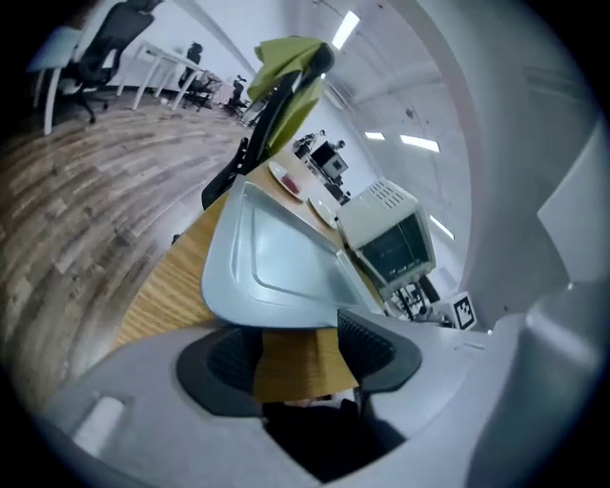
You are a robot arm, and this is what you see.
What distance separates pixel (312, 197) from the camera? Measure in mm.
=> about 504 mm
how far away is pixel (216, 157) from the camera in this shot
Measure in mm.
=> about 1612 mm
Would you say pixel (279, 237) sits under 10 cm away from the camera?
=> no
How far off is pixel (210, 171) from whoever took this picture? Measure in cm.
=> about 138.9 cm
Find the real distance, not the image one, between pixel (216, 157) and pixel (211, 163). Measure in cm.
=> about 23.3 cm
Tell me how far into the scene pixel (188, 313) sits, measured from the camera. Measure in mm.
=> about 85 mm
